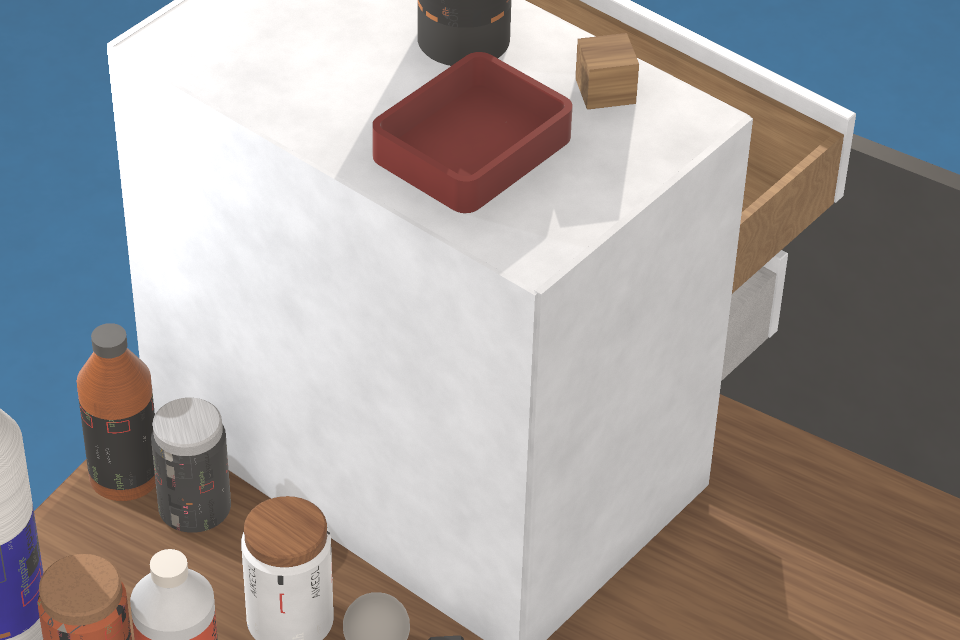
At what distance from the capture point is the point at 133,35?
6.788 ft

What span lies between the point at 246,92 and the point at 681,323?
40.2 centimetres

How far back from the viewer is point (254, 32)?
6.807ft

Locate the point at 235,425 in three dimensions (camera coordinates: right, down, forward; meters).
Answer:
(-0.217, 0.094, 2.255)

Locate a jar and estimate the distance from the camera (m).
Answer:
(83, 600), 2.019 m

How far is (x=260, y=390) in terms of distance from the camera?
219.3 centimetres

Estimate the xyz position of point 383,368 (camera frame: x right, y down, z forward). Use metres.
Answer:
(-0.078, 0.039, 2.045)

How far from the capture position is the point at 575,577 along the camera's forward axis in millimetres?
2160

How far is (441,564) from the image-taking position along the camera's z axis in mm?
2151

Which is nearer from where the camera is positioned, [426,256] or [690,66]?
[426,256]

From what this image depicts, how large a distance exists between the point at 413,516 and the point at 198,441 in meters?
0.199

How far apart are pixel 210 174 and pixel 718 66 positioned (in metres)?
0.488

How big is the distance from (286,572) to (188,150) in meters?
0.354

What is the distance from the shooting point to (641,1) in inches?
172.34

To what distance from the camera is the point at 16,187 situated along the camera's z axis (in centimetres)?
399.8

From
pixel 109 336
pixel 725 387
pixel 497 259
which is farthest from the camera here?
pixel 725 387

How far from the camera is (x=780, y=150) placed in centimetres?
225.3

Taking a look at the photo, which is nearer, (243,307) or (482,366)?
(482,366)
